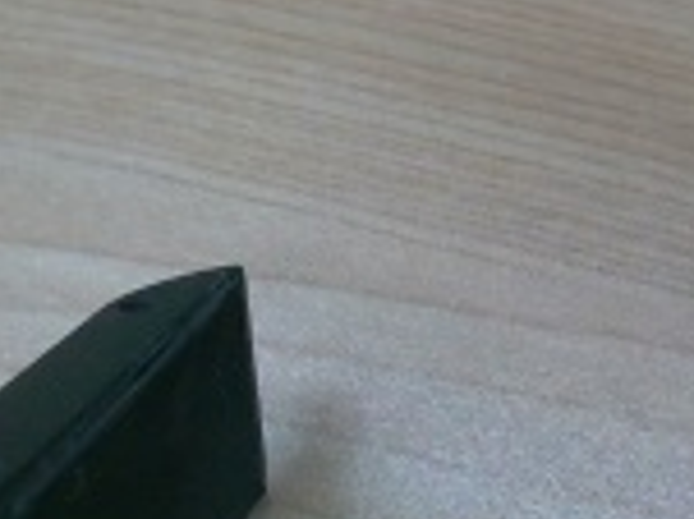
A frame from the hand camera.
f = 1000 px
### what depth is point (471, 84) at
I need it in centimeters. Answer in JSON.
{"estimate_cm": 12.4}

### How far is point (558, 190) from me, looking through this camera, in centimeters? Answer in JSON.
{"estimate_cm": 11.5}

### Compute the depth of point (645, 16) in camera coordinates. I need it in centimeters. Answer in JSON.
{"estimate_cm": 12.3}

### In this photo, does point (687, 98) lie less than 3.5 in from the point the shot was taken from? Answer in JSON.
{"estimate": false}

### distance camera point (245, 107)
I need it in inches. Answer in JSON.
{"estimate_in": 5.1}

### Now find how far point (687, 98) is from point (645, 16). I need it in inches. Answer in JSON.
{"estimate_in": 0.5}

